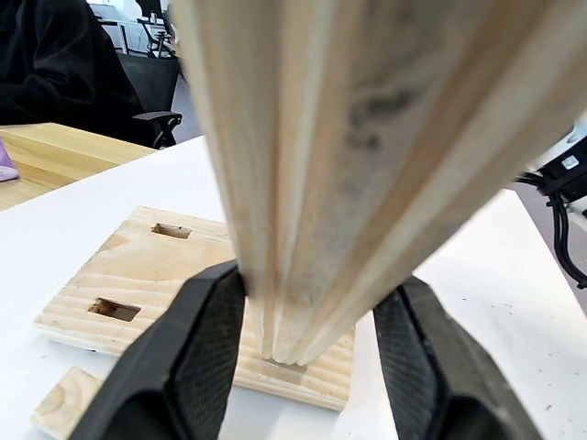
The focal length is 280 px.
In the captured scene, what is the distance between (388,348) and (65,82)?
936 millimetres

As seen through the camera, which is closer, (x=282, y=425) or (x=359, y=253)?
(x=359, y=253)

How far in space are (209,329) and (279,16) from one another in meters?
0.060

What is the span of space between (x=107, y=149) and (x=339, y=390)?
1.741 feet

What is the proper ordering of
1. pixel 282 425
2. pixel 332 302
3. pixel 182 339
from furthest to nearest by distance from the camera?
pixel 282 425
pixel 332 302
pixel 182 339

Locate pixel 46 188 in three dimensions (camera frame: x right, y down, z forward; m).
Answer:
(-0.346, -0.072, 0.373)

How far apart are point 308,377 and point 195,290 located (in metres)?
0.131

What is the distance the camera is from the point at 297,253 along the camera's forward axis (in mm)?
65

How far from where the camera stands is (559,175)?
0.692ft

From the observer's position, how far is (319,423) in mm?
178

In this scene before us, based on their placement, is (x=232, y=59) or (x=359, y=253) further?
(x=359, y=253)

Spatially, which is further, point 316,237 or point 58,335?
point 58,335

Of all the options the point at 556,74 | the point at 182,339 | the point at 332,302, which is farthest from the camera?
the point at 332,302

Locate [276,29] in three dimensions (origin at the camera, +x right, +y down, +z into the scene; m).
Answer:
(-0.003, -0.027, 0.036)

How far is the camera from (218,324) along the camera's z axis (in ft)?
0.230

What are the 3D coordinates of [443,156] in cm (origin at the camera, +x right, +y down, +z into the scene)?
(2.2, -1.3, 4.3)

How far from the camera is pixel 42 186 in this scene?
0.376 metres

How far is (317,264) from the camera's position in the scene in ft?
0.215

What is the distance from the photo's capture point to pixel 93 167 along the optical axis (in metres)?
0.427

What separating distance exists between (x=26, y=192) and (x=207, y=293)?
1.488 ft

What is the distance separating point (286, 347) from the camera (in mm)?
116

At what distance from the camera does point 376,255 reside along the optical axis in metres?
0.061
